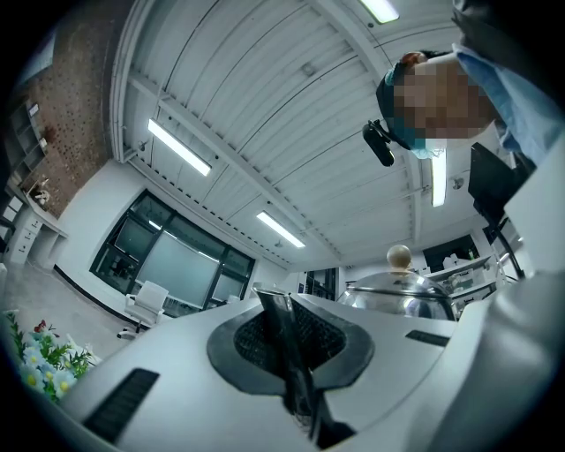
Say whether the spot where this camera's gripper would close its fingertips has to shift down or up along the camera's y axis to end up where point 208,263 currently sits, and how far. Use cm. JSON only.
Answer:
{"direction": "down", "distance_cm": 84.7}

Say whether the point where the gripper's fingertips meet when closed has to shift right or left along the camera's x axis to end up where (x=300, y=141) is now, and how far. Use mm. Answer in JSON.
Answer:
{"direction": "right", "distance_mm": 178}

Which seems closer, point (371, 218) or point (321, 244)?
point (371, 218)

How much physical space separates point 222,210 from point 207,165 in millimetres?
1479

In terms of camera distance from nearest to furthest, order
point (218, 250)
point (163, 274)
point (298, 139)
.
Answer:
point (298, 139), point (163, 274), point (218, 250)

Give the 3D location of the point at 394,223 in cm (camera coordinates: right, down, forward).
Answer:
(210.9, -8.7, 217.2)

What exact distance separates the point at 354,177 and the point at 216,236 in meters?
3.42

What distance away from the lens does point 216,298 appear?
2894 millimetres

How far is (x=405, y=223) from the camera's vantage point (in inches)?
82.48

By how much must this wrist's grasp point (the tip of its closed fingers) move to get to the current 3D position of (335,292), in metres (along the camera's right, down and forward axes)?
(2.702, 3.414, 6.407)

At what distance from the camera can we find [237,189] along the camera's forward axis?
2.30 m

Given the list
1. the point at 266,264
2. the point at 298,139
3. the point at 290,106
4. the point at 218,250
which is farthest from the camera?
the point at 266,264

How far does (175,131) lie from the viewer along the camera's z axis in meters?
1.46

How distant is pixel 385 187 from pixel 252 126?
2.02 metres

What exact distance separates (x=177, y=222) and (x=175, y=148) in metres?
2.07

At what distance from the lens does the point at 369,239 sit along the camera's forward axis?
8.942ft

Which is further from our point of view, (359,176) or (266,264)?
(266,264)

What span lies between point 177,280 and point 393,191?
447.6cm

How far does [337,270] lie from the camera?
22.846 feet

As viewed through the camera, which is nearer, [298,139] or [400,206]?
[298,139]

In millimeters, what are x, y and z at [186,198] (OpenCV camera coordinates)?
(-2323, -709, 2689)

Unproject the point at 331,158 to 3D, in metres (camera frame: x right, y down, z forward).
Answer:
(0.592, -0.898, 1.551)

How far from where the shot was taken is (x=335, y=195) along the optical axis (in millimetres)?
2011

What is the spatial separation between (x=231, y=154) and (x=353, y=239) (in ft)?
9.46

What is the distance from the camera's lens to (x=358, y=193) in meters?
1.88

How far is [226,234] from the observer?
10.804ft

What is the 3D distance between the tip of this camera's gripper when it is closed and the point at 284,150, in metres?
1.83
